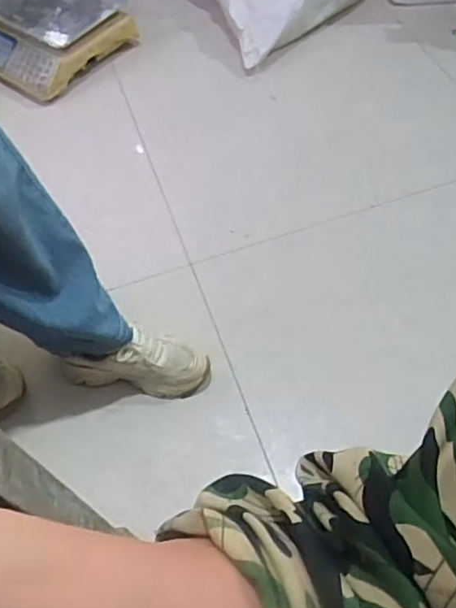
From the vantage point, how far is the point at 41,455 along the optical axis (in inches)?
37.50

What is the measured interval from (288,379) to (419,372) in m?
0.238

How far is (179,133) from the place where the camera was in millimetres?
1431

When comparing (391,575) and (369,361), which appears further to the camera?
(369,361)

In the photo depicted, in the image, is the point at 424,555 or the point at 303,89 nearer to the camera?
the point at 424,555

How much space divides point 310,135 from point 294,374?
70.1cm

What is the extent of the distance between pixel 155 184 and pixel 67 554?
1.213m

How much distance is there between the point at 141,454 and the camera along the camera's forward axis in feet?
3.147

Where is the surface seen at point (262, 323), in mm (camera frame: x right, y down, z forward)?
(67, 36, 1092)

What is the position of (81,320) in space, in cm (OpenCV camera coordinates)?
(-21.2, 2.4, 87.5)

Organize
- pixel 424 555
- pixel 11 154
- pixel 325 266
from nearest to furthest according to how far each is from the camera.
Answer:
pixel 424 555 < pixel 11 154 < pixel 325 266

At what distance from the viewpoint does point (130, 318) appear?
1055mm

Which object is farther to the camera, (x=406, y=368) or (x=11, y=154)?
(x=406, y=368)

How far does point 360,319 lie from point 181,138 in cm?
66.4

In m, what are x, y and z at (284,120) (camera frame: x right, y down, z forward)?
(0.145, -0.465, 1.439)

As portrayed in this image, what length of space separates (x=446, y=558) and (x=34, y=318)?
701 mm

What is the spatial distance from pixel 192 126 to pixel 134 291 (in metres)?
0.531

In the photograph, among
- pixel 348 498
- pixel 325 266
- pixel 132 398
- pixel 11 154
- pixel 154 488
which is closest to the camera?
pixel 348 498

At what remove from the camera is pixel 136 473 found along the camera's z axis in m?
0.941

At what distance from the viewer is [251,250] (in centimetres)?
116.6

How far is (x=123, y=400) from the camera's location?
40.75 inches

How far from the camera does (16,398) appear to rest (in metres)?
1.020

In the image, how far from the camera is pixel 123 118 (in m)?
1.425
